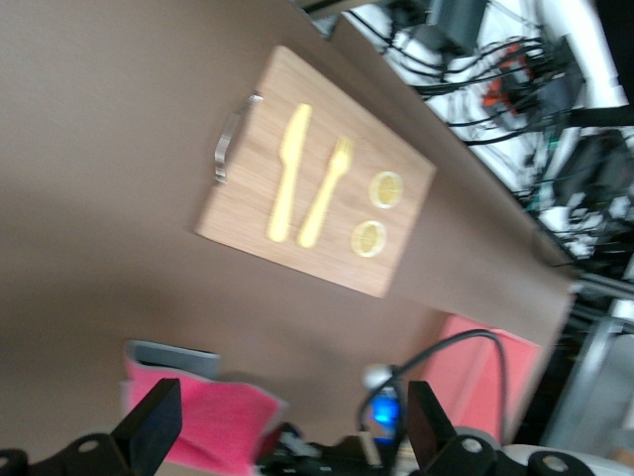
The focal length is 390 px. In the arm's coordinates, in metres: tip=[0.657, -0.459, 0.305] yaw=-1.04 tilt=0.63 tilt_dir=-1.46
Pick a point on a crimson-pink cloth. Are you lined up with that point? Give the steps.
Crimson-pink cloth: pixel (228, 416)
Where the gripper would land if lowered vertically: (149, 224)
Gap right in the image ≈ 0.037 m
Gap up in the image ≈ -0.221 m
Image right, in the arm's axes = (cos(yaw), sin(yaw)) = (cos(-1.04), sin(-1.04)) = (0.506, -0.862)
Image up, in the arm's axes = (-sin(yaw), cos(yaw)) = (0.862, 0.506)
Move = gap right * image right + gap up * image up = 0.037 * (0.506, -0.862) + (-0.221) * (0.862, 0.506) = (-0.172, -0.144) m
Target = tip + move = (0.657, -0.459) + (-0.172, -0.144) = (0.485, -0.603) m
Distance to move = sqrt((-0.172)^2 + (-0.144)^2) = 0.224 m
Lined up (within 0.02 m)? 0.224 >= 0.02, so no
